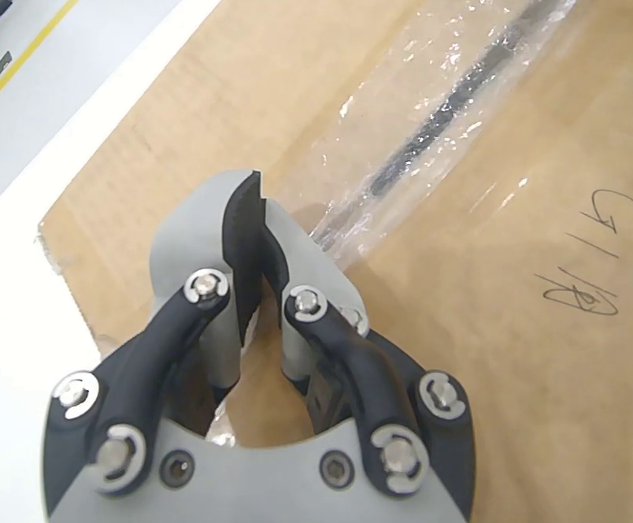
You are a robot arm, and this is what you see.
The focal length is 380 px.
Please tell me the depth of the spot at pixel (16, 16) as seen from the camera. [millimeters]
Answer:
Approx. 1734 millimeters
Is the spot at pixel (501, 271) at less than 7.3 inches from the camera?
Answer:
Yes
